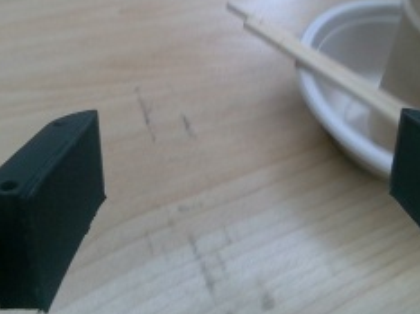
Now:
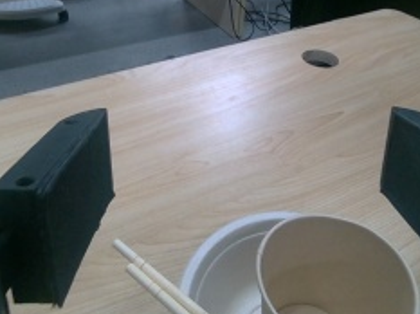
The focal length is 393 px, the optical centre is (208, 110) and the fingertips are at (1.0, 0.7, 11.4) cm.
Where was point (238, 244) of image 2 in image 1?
[352, 26]
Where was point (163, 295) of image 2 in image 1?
[285, 44]
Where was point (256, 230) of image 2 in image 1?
[369, 14]
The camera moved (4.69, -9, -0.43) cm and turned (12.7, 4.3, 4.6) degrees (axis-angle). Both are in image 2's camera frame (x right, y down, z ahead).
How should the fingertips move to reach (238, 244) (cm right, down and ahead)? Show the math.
In image 1: (352, 26)
Lens distortion: small
Without the rotation = (352, 26) rotated by (-12.7, -4.3, -4.6) degrees = (313, 106)
Parallax in y = 106 − 244 = -138 px
Pixels from centre = 106 − 110 = -4 px
Depth = (focal length × move down − pixels from centre × move ahead) / parallax = (393 × (-9) − (-4) × (-0.43)) / (-138) = (-3537 − 1.72) / (-138) = -3538.72 / (-138) = 25.6 cm
Right of the camera = (x − centre x) × depth / focal length = (238 − 208) × 25.6 / 393 = 2.0 cm
Down from the camera = (y − centre y) × depth / focal length = (244 − 110) × 25.6 / 393 = 8.7 cm
From the fingertips = (right, down, depth) − fingertips = (2.0, 8.7, 25.6) − (1.0, 0.7, 11.4) = (1.0, 8.0, 14.2) cm
Would closing now pinch that exact spot? no
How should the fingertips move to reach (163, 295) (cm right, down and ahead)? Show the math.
In image 1: (285, 44)
Lens distortion: small
Without the rotation = (285, 44) rotated by (-12.7, -4.3, -4.6) degrees = (252, 127)
Parallax in y = 127 − 295 = -168 px
Pixels from centre = 127 − 110 = 17 px
Depth = (focal length × move down − pixels from centre × move ahead) / parallax = (393 × (-9) − 17 × (-0.43)) / (-168) = (-3537 − (-7.31)) / (-168) = -3529.69 / (-168) = 21.0 cm
Right of the camera = (x − centre x) × depth / focal length = (163 − 208) × 21.0 / 393 = -2.4 cm
Down from the camera = (y − centre y) × depth / focal length = (295 − 110) × 21.0 / 393 = 9.9 cm
From the fingertips = (right, down, depth) − fingertips = (-2.4, 9.9, 21.0) − (1.0, 0.7, 11.4) = (-3.4, 9.2, 9.6) cm
Would closing now pinch that exact spot? no
